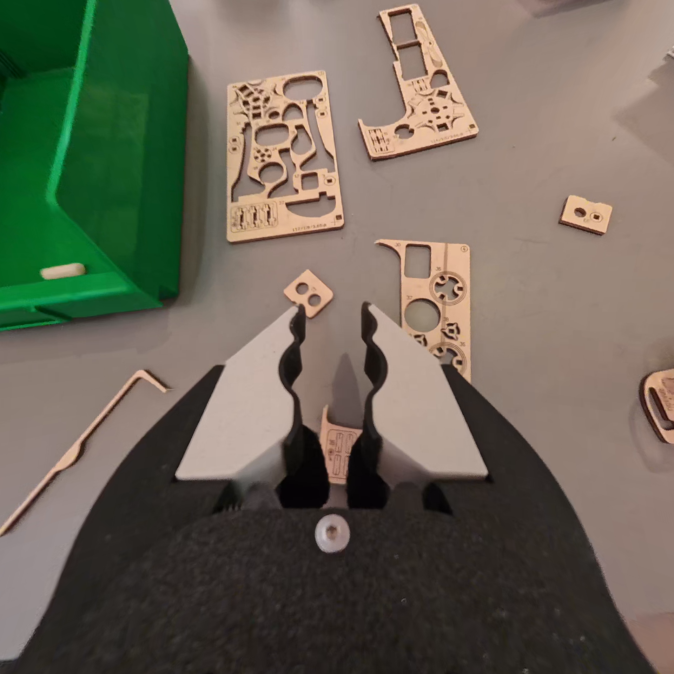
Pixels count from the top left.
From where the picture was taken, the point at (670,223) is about 20 centimetres away.
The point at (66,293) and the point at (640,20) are 50 centimetres apart.
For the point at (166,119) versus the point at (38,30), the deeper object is the point at (38,30).
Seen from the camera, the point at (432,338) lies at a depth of 19 centimetres.
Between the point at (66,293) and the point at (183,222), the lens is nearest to the point at (66,293).
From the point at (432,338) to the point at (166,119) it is 26 centimetres.
